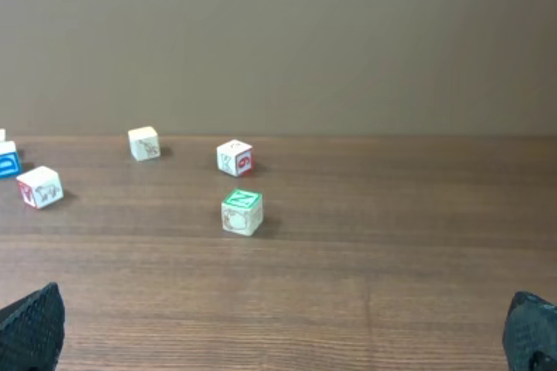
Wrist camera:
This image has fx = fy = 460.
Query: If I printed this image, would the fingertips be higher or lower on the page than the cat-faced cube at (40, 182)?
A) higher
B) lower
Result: B)
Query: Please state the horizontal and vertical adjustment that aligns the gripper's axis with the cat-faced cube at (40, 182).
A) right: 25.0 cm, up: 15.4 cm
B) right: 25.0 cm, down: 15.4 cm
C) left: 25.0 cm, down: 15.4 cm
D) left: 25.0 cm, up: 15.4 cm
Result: C)
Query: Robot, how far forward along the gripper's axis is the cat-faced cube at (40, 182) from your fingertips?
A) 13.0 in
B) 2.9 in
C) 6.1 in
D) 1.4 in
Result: A)
